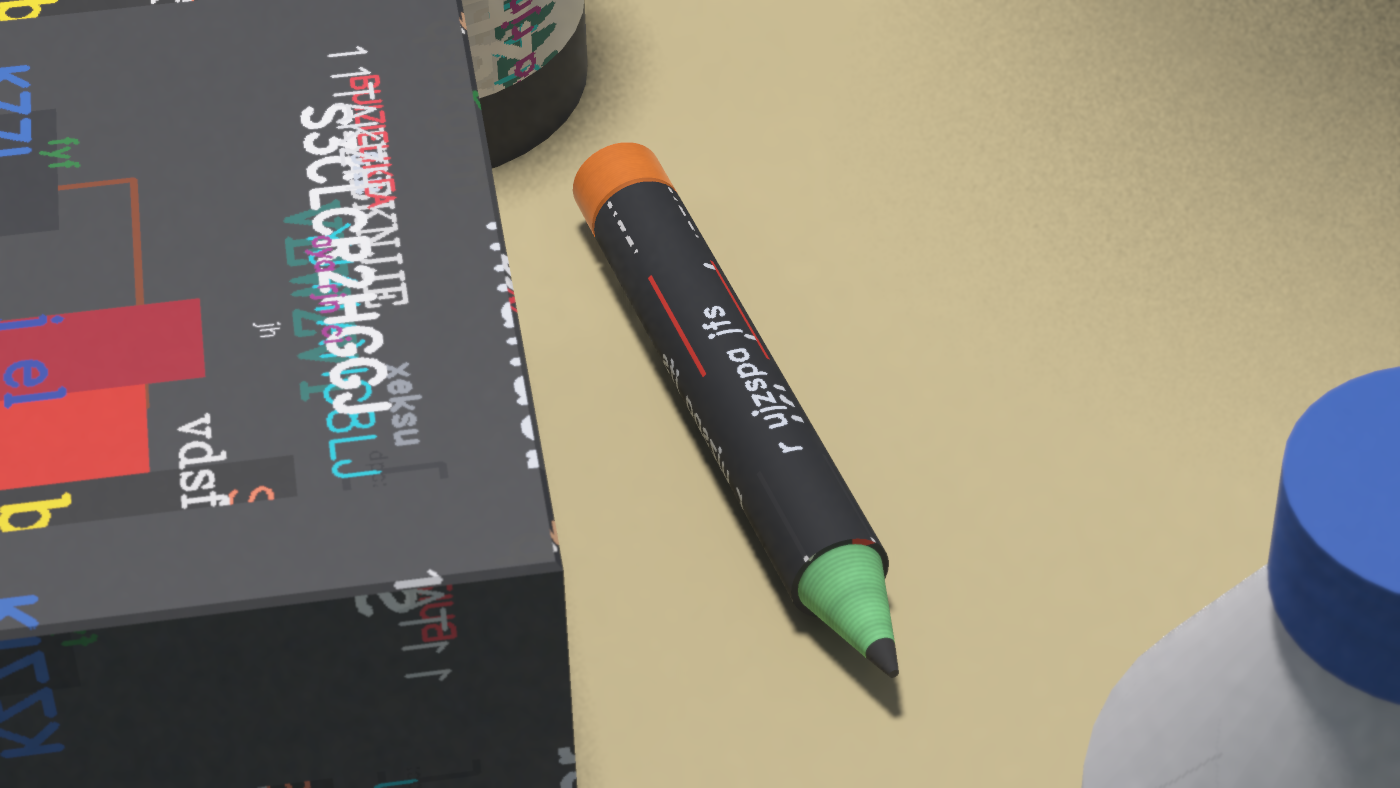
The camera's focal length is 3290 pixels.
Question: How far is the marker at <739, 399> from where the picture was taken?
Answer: Approximately 475 millimeters.

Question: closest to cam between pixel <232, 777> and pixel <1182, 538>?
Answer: Pixel <232, 777>.

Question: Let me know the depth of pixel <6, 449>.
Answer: Approximately 376 millimeters.

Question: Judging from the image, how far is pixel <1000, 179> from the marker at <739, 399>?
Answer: Approximately 81 millimeters.

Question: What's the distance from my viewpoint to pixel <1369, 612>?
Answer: Approximately 276 millimeters.

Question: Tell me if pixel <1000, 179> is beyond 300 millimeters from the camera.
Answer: Yes.

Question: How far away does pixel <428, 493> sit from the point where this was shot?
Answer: Approximately 370 millimeters.

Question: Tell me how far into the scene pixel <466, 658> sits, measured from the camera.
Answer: Approximately 369 millimeters.

